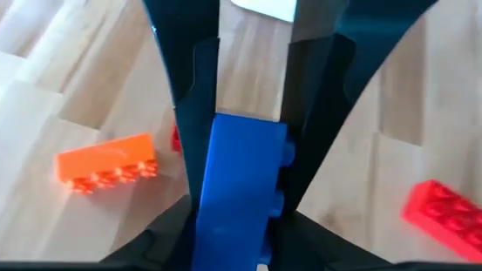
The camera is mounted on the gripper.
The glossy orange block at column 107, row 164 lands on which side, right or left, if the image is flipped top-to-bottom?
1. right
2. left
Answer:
2
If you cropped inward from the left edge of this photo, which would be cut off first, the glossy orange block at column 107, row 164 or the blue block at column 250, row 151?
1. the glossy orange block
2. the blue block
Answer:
1
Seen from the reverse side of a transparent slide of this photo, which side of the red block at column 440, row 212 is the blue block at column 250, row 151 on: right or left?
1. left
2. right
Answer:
2
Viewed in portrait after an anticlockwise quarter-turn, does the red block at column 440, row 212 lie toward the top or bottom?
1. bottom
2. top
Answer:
2
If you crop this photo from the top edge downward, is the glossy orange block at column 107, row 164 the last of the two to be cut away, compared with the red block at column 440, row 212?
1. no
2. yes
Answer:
1
